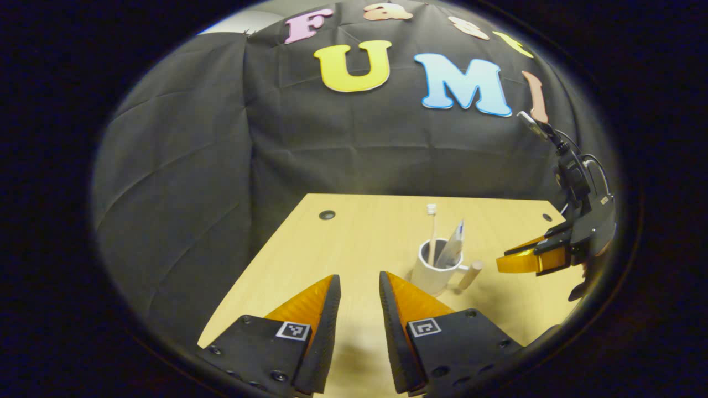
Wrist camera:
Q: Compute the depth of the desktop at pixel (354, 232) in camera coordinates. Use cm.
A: 54.9 centimeters
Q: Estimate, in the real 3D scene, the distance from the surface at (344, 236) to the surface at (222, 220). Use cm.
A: 65.5 centimeters
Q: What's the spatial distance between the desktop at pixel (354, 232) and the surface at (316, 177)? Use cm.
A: 40.3 centimeters
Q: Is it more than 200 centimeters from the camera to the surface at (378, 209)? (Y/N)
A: N
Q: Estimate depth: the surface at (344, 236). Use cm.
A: 53.3 centimeters
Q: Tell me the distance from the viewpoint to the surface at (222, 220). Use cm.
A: 71.0 centimeters
